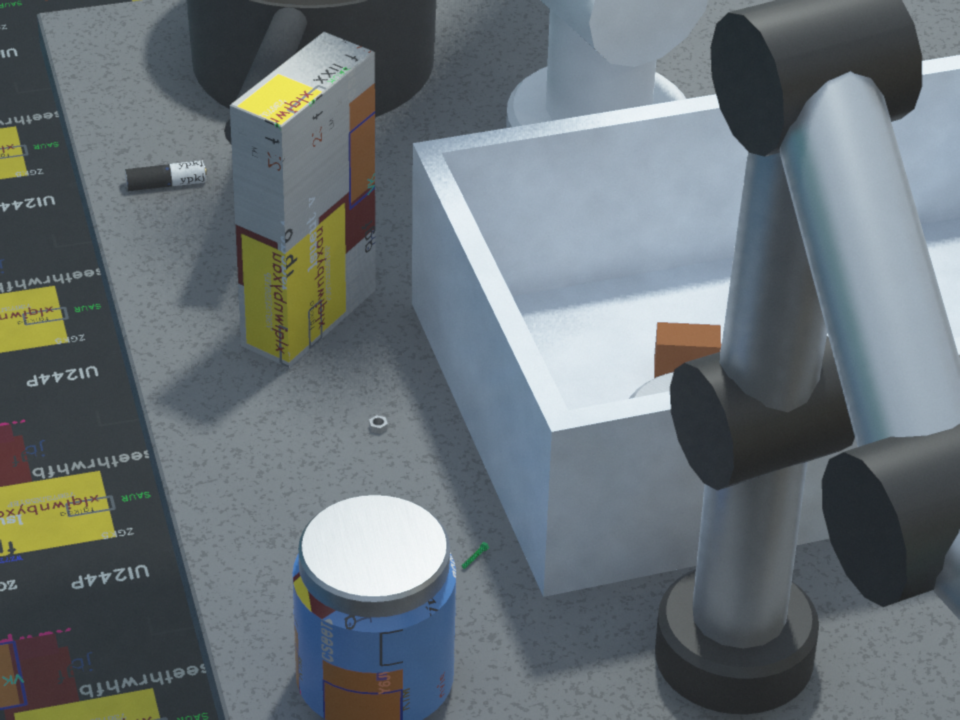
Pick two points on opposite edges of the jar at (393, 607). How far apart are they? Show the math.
Real size ≈ 8.1 cm
Edge pixels: (293, 607), (454, 607)
Size in pixels = 454 - 293 = 161 px
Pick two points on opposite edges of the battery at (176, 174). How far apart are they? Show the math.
Real size ≈ 5.1 cm
Edge pixels: (126, 180), (206, 171)
Size in pixels = sqrt((206 - 126)^2 + (180 - 171)^2) = 81 px
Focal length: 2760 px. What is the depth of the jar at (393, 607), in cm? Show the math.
Depth = focal length * real size / size in pixels = 2760 * 8.1 / 161 = 138.9 cm
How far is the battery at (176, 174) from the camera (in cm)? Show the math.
Depth = focal length * real size / size in pixels = 2760 * 5.1 / 81 = 173.8 cm
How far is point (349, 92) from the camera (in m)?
1.565
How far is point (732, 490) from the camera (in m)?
1.349
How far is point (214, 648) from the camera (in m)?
1.455
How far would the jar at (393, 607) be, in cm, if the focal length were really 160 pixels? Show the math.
Depth = focal length * real size / size in pixels = 160 * 8.1 / 161 = 8.0 cm
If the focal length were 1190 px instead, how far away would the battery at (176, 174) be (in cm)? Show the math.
Depth = focal length * real size / size in pixels = 1190 * 5.1 / 81 = 74.9 cm
